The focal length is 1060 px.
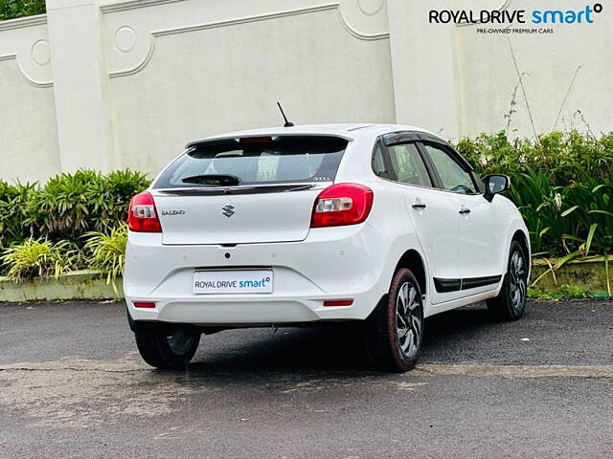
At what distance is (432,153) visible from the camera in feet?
26.6

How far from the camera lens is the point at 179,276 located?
6.60 meters

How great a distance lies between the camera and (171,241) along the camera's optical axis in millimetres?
6633

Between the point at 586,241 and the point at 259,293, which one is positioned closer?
the point at 259,293

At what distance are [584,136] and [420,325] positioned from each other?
7.33 m

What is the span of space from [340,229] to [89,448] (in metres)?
1.95

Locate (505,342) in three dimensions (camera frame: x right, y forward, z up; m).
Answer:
(1.46, 7.82, -0.83)

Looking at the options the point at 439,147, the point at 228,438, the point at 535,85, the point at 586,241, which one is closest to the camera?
the point at 228,438

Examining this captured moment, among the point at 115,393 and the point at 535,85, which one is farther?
the point at 535,85

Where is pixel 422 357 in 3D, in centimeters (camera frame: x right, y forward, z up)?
(81, 742, -89)

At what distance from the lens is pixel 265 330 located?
9016 millimetres

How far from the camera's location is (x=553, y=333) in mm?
8117

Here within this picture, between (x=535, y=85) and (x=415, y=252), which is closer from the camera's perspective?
(x=415, y=252)

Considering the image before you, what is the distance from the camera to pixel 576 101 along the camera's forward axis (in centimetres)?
1388

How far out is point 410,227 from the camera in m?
6.86

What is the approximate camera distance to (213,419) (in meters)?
5.88

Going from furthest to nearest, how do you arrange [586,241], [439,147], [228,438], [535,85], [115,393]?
1. [535,85]
2. [586,241]
3. [439,147]
4. [115,393]
5. [228,438]

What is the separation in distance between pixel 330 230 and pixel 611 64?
8.51 m

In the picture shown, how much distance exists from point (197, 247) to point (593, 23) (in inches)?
350

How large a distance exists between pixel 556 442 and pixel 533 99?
9.65 m

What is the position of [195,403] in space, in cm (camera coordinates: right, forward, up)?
(-66, 631, -103)

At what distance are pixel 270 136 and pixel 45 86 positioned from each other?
469 inches

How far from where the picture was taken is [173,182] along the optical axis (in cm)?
682
